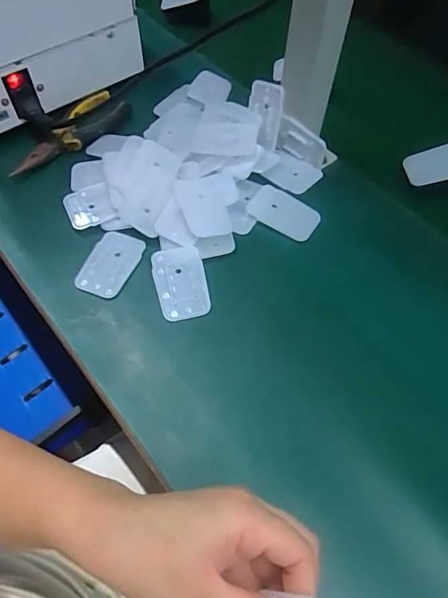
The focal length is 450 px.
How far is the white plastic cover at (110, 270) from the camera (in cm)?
42.0
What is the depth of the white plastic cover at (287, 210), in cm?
44.8
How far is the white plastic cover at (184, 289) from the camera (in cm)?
40.7
